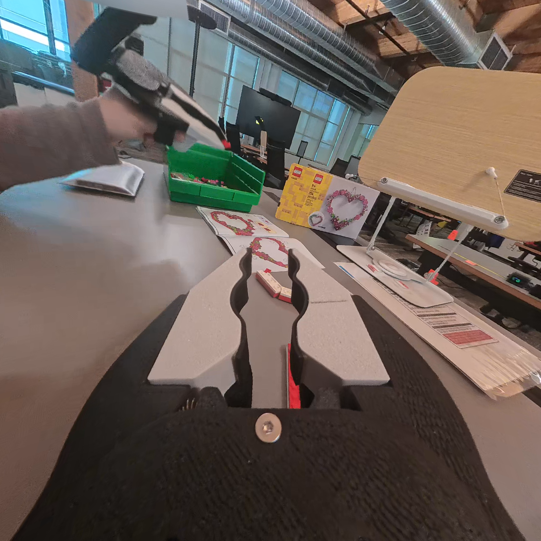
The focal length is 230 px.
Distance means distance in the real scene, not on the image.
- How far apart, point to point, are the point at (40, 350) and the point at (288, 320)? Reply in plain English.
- ~210mm
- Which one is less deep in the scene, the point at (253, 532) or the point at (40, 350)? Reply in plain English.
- the point at (253, 532)
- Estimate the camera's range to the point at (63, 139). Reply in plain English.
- Its depth is about 290mm.
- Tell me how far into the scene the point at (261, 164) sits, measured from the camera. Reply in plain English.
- Roughly 3584mm.
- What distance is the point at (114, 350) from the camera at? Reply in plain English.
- The camera is 175mm from the point at (114, 350).
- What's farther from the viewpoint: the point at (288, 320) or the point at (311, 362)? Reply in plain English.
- the point at (288, 320)
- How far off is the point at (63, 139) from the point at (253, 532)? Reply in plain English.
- Around 420mm, point to point.
